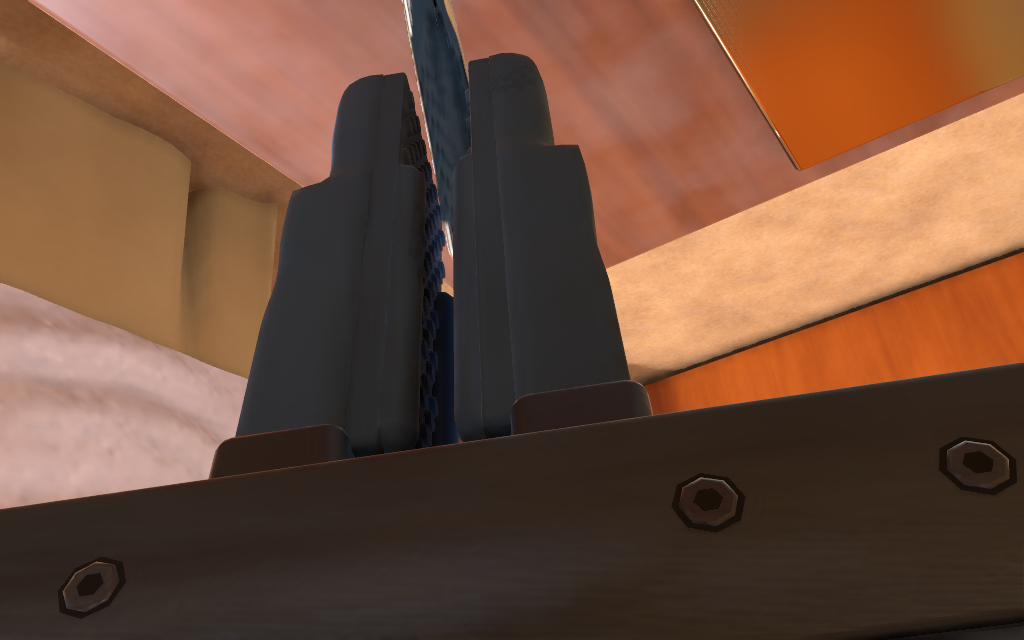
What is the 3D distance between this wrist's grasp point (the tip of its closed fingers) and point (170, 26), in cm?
21.4

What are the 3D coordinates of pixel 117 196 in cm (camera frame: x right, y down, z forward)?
(-46.9, -14.7, 110.2)

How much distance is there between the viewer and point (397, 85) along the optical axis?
138mm

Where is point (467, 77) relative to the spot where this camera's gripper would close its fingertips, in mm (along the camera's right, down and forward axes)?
(2, -9, -6)

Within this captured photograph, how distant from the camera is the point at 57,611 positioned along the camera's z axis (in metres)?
0.064

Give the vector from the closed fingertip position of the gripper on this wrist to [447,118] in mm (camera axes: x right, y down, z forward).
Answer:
(-1, -3, -2)

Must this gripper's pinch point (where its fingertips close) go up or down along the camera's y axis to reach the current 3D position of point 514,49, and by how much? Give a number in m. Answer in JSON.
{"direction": "up", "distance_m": 0.072}

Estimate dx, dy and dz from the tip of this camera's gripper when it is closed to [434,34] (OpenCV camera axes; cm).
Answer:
(-0.2, -1.4, -1.1)

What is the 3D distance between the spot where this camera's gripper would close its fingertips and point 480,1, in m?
0.193

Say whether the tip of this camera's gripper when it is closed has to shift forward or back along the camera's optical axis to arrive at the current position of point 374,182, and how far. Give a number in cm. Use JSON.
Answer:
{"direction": "back", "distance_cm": 3.2}

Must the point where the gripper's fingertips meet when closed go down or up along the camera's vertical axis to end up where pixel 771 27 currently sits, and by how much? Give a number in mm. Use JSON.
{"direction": "up", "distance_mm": 77}

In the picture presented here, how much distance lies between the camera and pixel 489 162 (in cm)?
11.8

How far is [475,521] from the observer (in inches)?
2.52

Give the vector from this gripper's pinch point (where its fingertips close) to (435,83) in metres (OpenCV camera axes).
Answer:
(-0.003, -0.008, -0.006)

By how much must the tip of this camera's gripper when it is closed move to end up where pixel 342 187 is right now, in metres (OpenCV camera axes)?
(-0.012, 0.012, -0.034)

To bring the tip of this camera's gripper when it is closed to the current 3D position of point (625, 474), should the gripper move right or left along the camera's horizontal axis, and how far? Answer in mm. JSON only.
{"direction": "right", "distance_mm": 17}

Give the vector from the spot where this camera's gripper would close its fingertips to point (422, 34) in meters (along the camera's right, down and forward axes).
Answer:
(-0.004, -0.014, -0.011)

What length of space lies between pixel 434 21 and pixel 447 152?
0.022 meters
